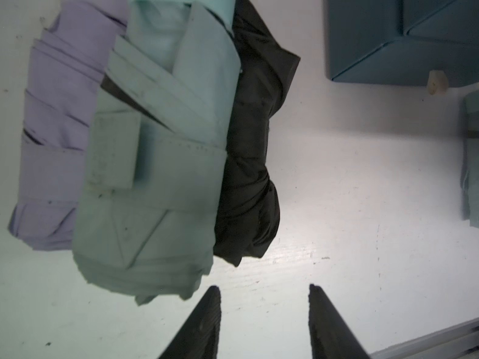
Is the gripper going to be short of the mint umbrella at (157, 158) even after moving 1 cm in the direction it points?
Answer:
yes
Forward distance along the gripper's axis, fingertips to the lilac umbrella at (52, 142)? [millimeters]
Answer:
50 mm
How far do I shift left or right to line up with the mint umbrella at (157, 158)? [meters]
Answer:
left 0.051 m
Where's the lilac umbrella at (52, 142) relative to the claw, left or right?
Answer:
left
